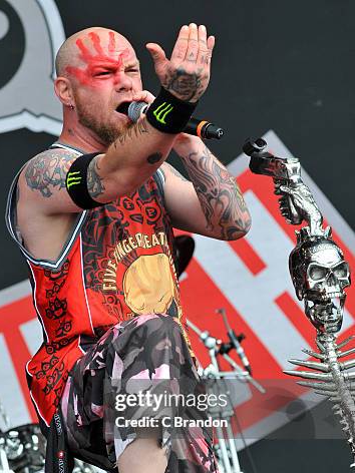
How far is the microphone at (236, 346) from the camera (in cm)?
872.7
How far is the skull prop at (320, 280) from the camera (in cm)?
477.0
